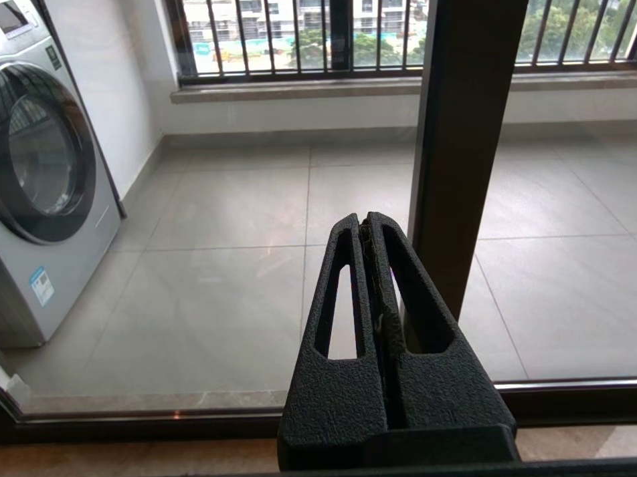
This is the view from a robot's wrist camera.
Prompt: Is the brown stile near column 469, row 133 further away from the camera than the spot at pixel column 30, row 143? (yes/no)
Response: no

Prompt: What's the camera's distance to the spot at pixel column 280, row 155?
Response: approximately 205 cm

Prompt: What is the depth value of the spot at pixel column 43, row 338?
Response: approximately 123 cm

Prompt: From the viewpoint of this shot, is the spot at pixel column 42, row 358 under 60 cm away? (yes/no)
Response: no

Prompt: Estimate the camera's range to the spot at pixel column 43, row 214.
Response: approximately 118 cm

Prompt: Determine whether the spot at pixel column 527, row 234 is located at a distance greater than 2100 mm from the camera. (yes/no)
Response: no

